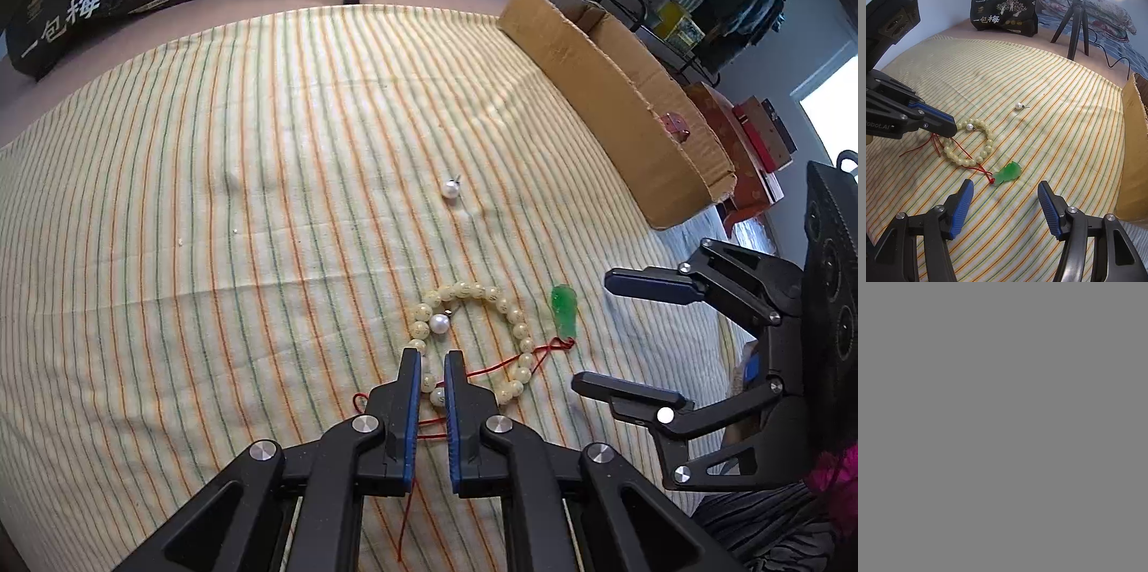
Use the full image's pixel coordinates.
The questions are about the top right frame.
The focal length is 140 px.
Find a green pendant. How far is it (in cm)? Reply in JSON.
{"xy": [1008, 173], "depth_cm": 13.6}
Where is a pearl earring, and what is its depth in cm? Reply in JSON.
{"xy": [970, 126], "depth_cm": 16.1}
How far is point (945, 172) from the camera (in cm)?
13.9
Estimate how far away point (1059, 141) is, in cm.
15.1
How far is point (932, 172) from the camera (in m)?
0.14
